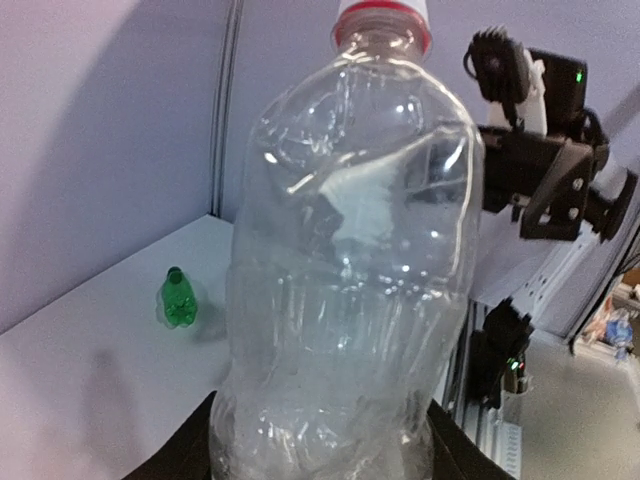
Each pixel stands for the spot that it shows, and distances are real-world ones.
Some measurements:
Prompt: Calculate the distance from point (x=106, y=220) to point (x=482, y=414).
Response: Just about 79.8cm.

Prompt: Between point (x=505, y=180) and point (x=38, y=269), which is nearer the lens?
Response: Point (x=505, y=180) is nearer.

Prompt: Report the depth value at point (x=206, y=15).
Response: Point (x=206, y=15) sits about 64.3cm away.

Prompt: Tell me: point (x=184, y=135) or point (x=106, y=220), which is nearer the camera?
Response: Point (x=106, y=220), by the look of it.

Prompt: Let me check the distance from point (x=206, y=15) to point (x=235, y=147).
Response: Estimated: 35.4cm.

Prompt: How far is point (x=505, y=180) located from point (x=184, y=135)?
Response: Just about 71.8cm.

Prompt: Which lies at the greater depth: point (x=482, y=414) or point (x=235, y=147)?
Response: Point (x=235, y=147), by depth.

